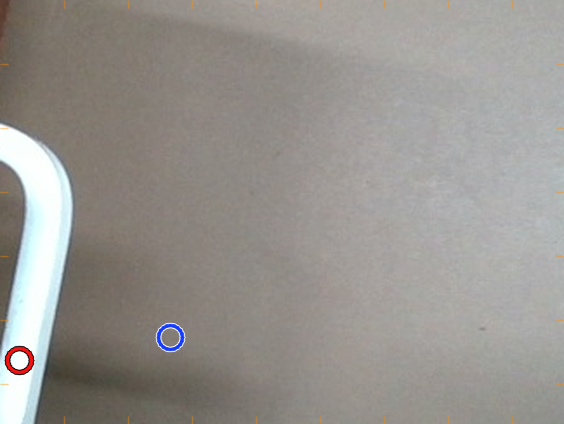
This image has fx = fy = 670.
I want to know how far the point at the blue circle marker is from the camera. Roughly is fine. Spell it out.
Two hundred eighty-eight millimetres

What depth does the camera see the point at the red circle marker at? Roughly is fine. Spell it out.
One hundred thirty-six millimetres

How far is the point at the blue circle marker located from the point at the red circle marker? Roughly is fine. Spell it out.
One hundred fifty-four millimetres

